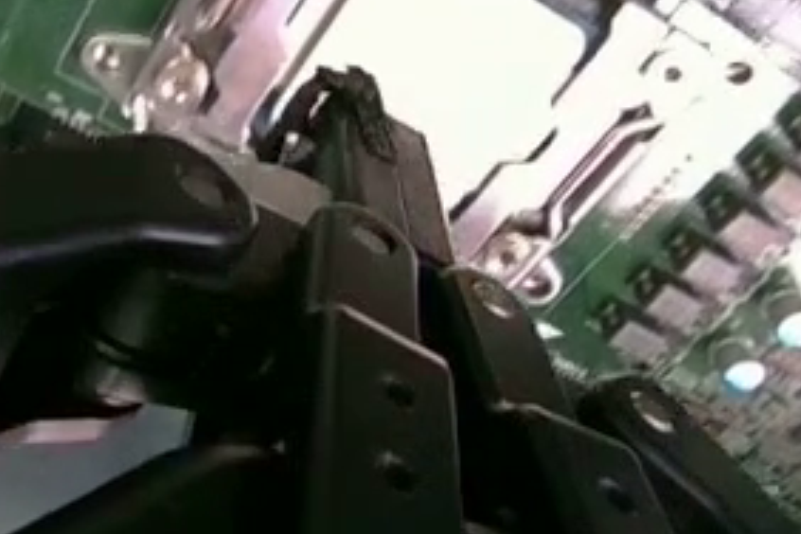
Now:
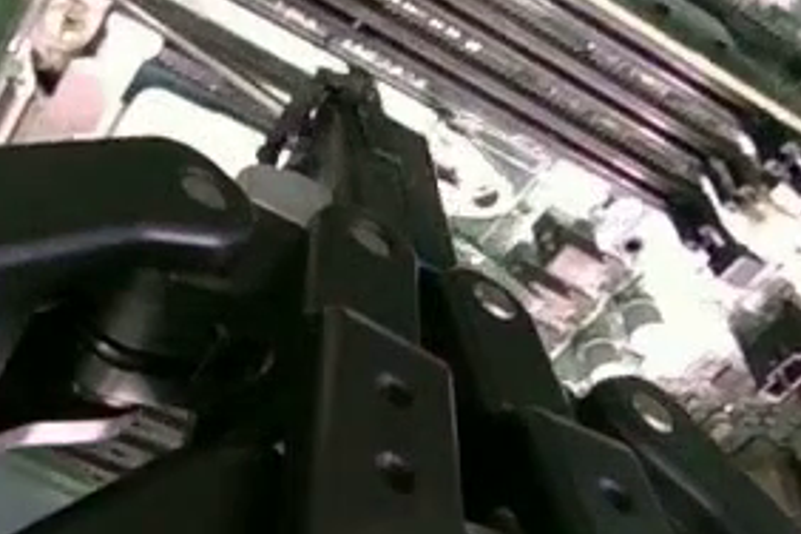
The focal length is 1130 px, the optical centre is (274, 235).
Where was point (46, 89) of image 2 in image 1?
out of view
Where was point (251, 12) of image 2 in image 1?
out of view
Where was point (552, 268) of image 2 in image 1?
out of view
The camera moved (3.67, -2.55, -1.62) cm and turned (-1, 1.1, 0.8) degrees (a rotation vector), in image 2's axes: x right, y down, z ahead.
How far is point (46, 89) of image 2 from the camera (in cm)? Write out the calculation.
Same point in image 1: out of view, so can't triangulate
Depth by eye ≈ 19.6 cm
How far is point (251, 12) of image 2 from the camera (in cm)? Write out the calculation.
Same point in image 1: out of view, so can't triangulate
Depth by eye ≈ 18.9 cm
